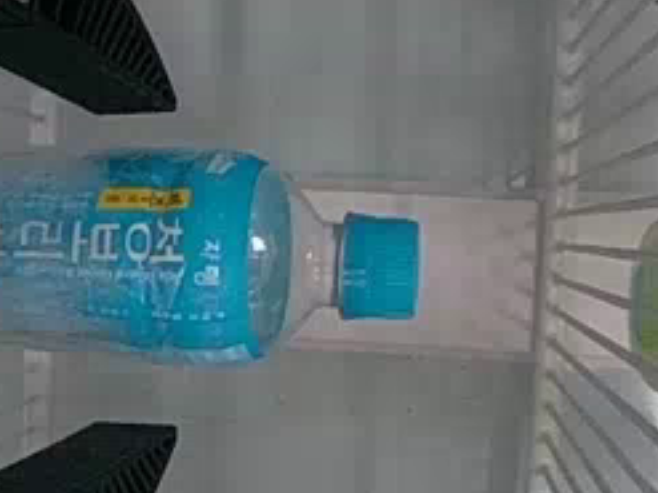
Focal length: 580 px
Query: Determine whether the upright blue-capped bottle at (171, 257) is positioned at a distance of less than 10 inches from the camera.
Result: Yes
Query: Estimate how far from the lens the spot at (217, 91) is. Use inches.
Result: 13 inches
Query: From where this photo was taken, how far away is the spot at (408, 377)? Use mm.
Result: 328 millimeters
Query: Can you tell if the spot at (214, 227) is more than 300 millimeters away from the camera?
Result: No
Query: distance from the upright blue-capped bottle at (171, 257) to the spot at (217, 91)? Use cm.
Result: 21 centimeters
